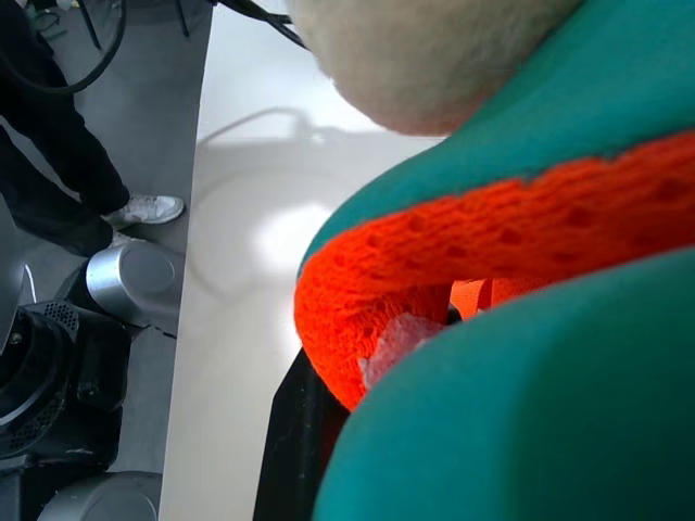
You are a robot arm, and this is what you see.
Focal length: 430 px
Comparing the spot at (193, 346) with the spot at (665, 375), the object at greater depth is the spot at (193, 346).
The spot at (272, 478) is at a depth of six centimetres.
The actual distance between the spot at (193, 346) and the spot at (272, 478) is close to twenty-two centimetres.
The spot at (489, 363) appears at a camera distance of five centimetres.
